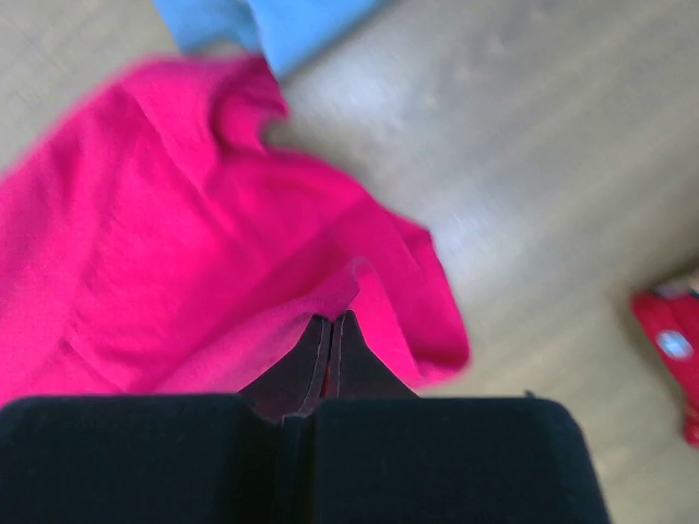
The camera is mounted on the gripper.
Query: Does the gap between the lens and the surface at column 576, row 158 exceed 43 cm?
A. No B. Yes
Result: A. No
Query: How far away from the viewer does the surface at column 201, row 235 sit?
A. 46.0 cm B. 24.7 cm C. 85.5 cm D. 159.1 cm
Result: B. 24.7 cm
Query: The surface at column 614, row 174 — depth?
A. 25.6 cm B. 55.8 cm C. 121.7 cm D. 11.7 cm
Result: A. 25.6 cm
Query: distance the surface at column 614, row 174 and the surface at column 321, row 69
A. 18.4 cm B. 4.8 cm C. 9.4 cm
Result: A. 18.4 cm
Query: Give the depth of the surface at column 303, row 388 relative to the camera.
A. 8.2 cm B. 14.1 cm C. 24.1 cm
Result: A. 8.2 cm
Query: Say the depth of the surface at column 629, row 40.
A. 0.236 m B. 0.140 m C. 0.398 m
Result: A. 0.236 m
